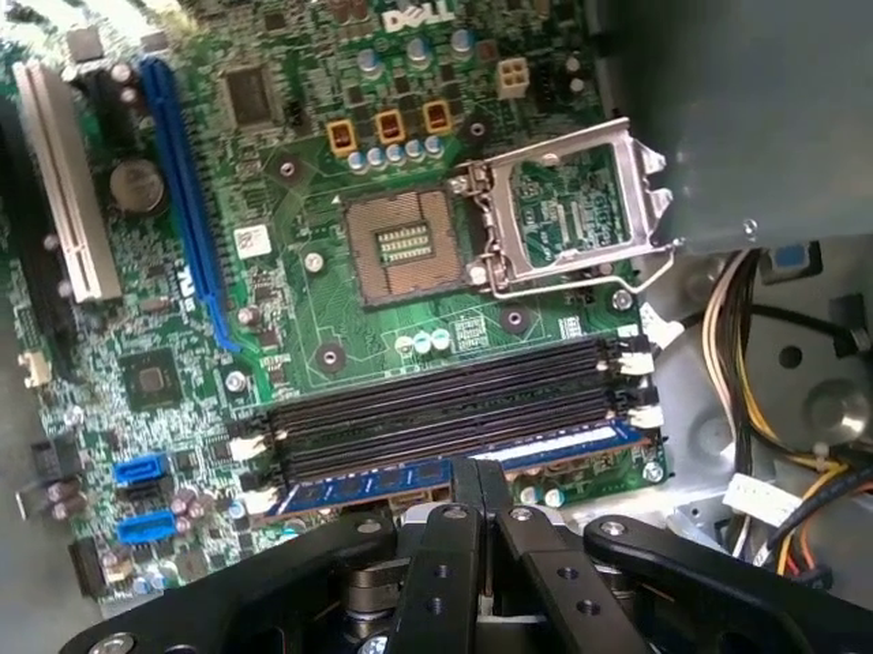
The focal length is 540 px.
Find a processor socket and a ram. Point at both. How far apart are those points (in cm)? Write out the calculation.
Processor socket: pixel (403, 245), depth ~ 21.1 cm
Ram: pixel (411, 477), depth ~ 19.8 cm
Gap in the image plane ~ 8.7 cm
Depth gap = 21.1 - 19.8 = 1.3 cm
Distance = sqrt(gap in the image plane**2 + depth gap**2) = sqrt(8.7**2 + 1.3**2) = 8.8 cm
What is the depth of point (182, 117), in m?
0.20
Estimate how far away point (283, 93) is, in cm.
20.5
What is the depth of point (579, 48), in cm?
20.6
